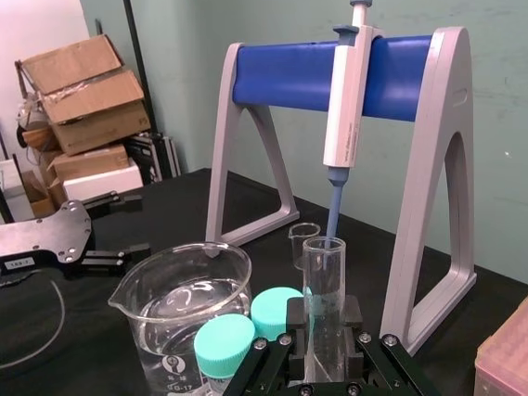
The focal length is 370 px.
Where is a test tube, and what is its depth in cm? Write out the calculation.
Location: (330, 358)
Endpoints: (304, 309), (342, 309)
Span in pixels = 342 - 304 = 38 px
Actual span ≈ 1.6 cm
Depth = focal length × actual span / span in pixels = 370 × 1.6 / 38 = 15.6 cm
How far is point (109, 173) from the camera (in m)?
1.644
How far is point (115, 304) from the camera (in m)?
0.238
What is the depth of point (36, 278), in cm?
48.3
